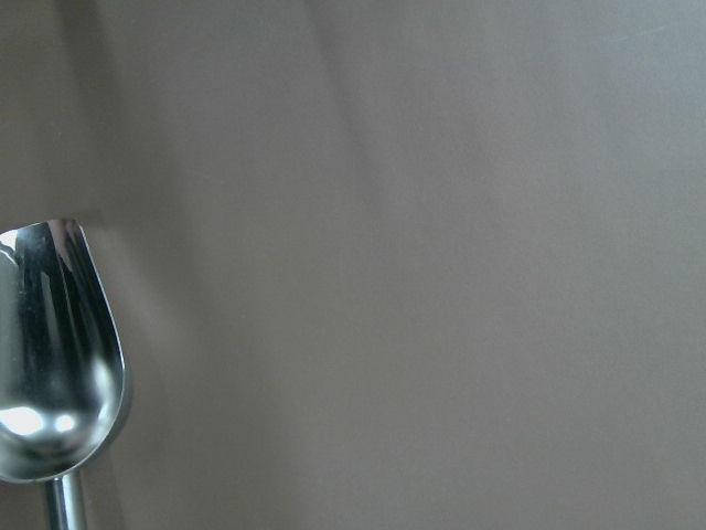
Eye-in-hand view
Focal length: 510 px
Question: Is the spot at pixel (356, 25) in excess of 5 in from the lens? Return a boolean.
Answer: true

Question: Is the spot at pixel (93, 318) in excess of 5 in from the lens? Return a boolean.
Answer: true

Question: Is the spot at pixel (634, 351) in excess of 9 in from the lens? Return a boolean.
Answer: true

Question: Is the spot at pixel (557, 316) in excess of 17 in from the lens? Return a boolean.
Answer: false

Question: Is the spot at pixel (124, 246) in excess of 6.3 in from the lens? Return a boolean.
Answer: true

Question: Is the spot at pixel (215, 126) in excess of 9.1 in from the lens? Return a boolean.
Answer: true

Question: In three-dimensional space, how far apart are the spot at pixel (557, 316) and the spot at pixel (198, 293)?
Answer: about 8.6 in

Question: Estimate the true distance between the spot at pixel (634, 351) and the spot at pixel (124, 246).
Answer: about 12.5 in

